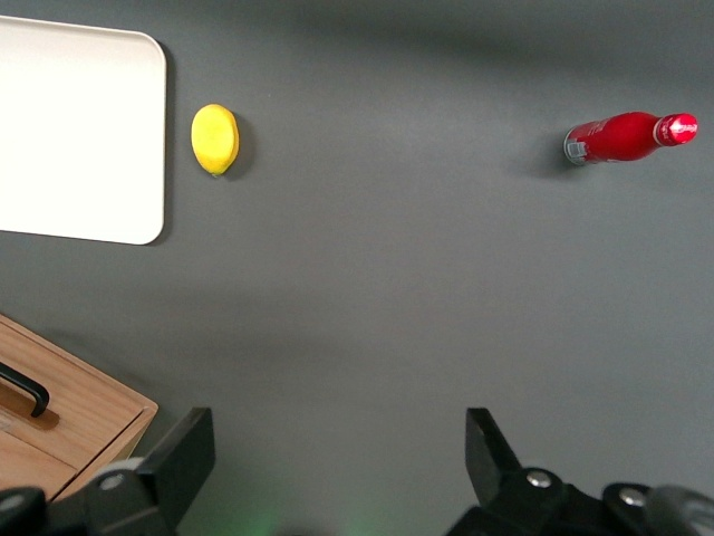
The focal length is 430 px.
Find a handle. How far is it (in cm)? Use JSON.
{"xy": [11, 374], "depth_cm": 49.0}
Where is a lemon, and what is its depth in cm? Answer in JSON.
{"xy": [214, 128], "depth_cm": 53.1}
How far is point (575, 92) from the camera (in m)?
0.56
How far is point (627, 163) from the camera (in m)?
0.58
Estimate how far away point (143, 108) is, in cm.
56.1
